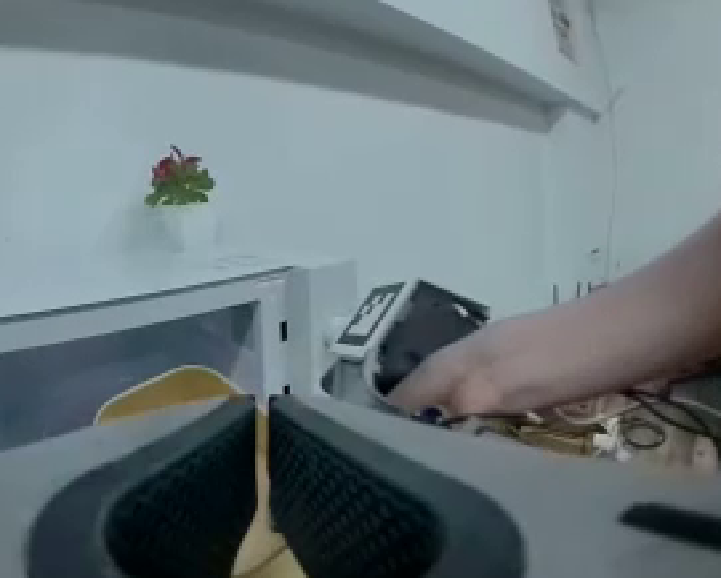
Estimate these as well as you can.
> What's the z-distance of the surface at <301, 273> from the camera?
Looks like 44.5 centimeters.
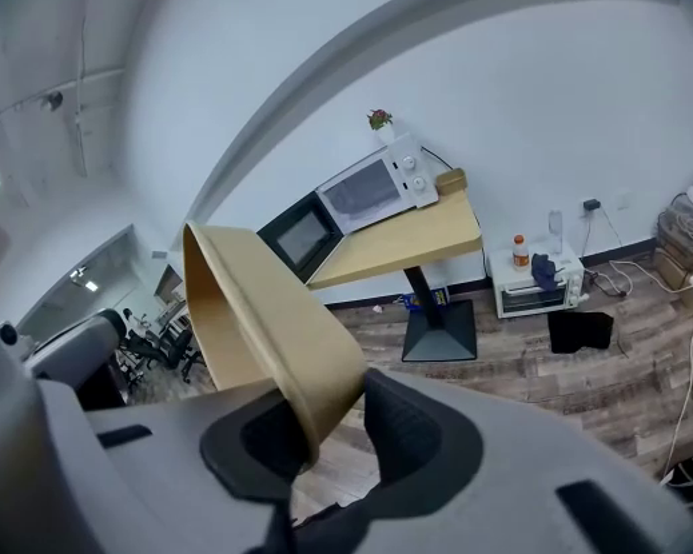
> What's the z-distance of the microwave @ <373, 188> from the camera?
Looks like 73.5 centimeters.
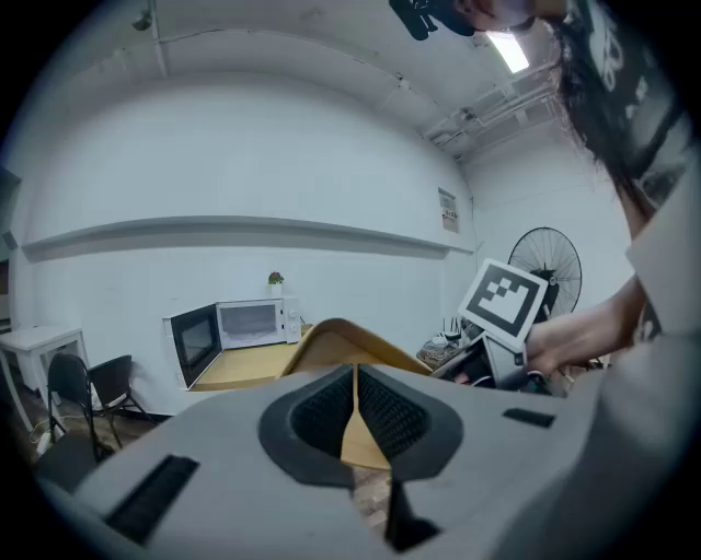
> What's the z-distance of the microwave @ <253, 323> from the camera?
Looks like 78.4 centimeters.
